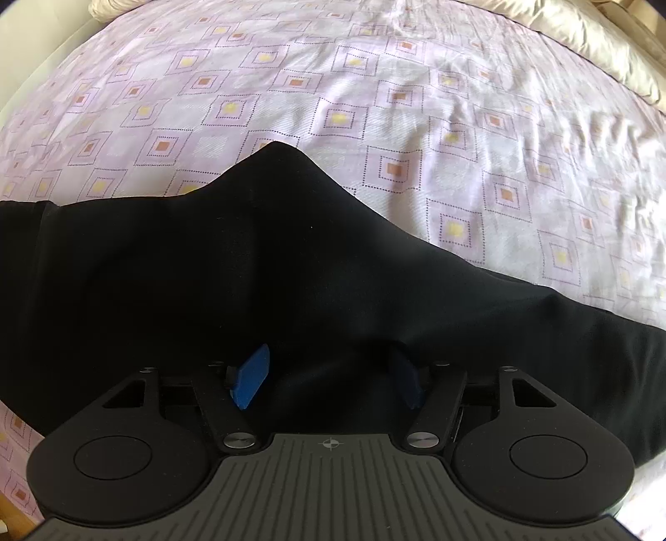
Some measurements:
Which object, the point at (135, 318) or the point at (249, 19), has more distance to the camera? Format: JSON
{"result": "point at (249, 19)"}
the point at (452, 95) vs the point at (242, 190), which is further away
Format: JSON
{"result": "point at (452, 95)"}
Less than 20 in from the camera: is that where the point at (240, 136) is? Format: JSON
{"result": true}
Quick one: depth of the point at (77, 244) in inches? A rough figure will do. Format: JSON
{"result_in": 5}
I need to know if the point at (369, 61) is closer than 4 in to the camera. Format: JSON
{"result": false}
